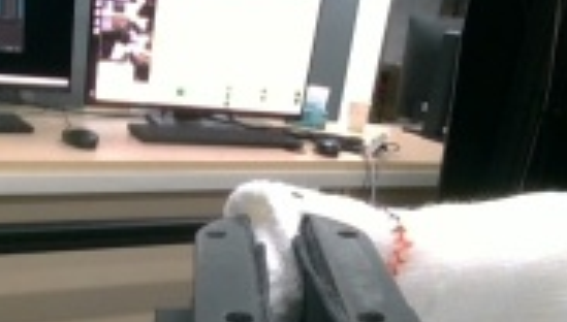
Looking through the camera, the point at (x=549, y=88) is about 142.6 cm away.
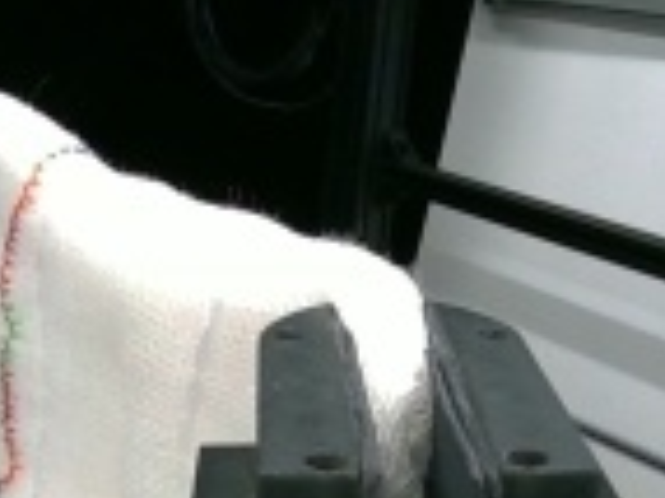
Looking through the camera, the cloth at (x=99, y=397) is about 16.7 cm away.
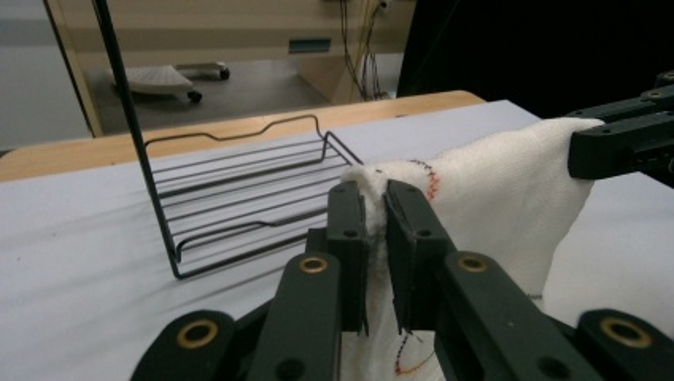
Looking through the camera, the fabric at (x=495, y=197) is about 13.6 cm away.
